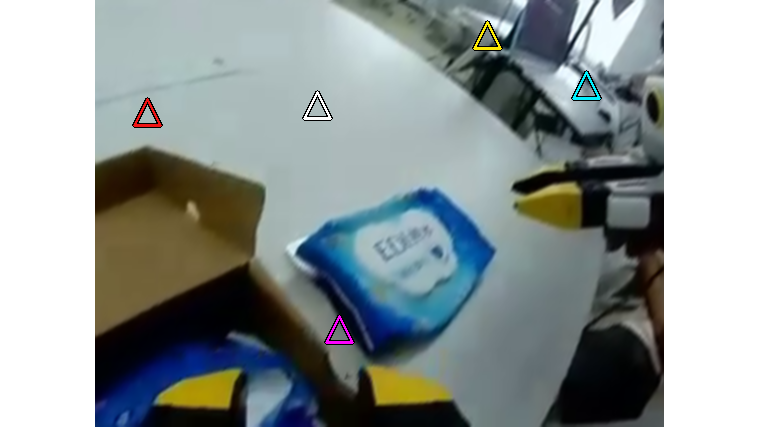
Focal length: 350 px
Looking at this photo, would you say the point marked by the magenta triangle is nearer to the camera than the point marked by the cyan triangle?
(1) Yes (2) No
(1)
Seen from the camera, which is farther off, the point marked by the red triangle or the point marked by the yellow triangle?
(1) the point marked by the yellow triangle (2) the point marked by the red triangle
(1)
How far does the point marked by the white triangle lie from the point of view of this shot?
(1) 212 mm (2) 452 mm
(2)
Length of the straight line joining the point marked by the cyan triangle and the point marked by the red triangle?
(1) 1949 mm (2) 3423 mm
(1)
